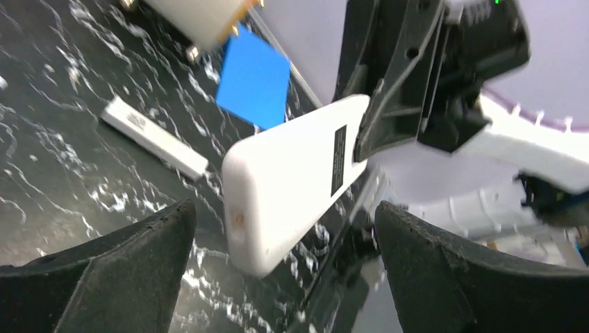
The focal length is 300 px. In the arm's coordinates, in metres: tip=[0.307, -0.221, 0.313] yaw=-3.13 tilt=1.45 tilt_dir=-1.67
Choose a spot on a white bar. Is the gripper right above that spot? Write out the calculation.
White bar: at (121, 116)
Where the gripper would land: (284, 205)
Gap right in the picture: about -0.047 m
Gap up in the picture: about 0.199 m
Picture right, in the arm's axes = (cos(yaw), sin(yaw)) = (cos(-3.13), sin(-3.13)) = (-1.000, -0.012)
Picture up, in the arm's axes = (-sin(yaw), cos(yaw)) = (0.012, -1.000)
Move = gap right * picture right + gap up * picture up = -0.047 * (-1.000, -0.012) + 0.199 * (0.012, -1.000) = (0.049, -0.198) m
New position = tip + move = (0.307, -0.221) + (0.049, -0.198) = (0.356, -0.419) m
Length of the move = sqrt(0.049^2 + (-0.198)^2) = 0.204 m
Lined up (within 0.02 m)? 0.204 >= 0.02, so no
